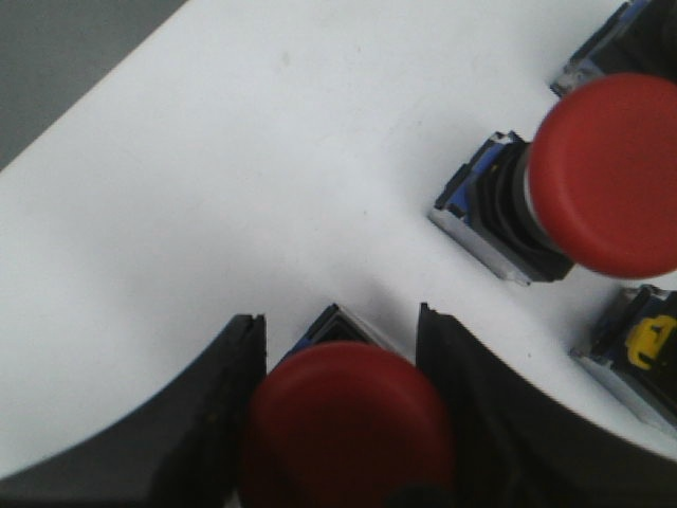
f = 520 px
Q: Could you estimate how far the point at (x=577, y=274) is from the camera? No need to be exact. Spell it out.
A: Seventeen centimetres
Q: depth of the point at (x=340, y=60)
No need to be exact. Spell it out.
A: Seventeen centimetres
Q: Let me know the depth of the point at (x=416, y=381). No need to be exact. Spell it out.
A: Nine centimetres
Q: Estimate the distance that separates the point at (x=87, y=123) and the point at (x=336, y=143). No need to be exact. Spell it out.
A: Eight centimetres
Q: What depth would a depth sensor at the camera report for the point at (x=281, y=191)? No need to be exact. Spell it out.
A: Seventeen centimetres
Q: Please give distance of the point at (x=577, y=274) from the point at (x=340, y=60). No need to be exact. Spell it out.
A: Ten centimetres
